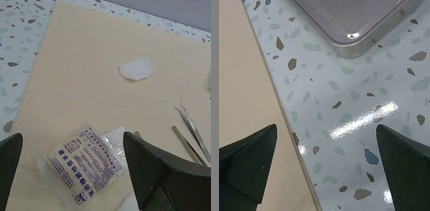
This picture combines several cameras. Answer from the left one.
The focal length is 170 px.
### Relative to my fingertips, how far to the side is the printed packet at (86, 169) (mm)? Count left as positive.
-13

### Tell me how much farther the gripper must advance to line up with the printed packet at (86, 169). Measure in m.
0.007

